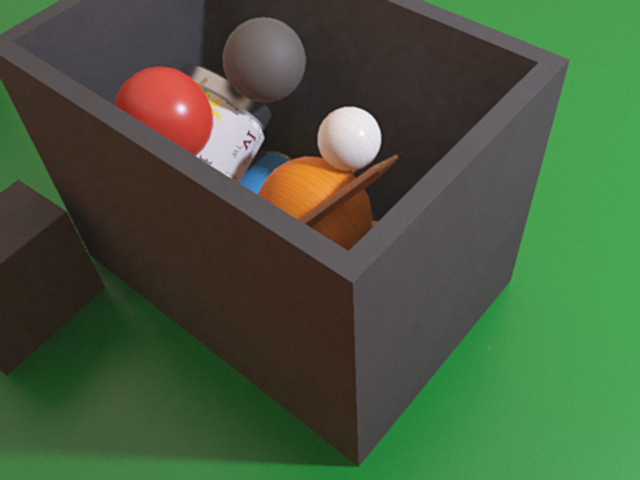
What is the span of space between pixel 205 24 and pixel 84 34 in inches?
4.53

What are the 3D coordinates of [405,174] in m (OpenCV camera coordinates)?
(0.068, -0.052, 0.560)

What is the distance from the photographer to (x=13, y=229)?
0.511 metres

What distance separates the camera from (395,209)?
0.344m

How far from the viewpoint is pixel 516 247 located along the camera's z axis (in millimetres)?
536

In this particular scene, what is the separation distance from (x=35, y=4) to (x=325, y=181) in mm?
604

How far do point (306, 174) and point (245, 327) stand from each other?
0.107 meters

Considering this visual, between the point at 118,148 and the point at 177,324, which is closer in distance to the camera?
the point at 118,148

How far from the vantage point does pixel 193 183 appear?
1.202 ft

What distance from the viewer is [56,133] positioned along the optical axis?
18.31 inches

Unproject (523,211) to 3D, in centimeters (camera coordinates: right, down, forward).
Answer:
(14.3, -2.0, 49.8)

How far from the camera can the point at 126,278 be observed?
58.6cm

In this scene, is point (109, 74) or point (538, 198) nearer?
point (109, 74)

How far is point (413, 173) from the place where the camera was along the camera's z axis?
1.813 feet

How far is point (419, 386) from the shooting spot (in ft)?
1.679

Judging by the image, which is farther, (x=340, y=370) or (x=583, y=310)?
(x=583, y=310)

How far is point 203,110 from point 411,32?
0.143 metres

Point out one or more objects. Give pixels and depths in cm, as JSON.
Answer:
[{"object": "ball", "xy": [349, 139], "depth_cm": 44.4}]
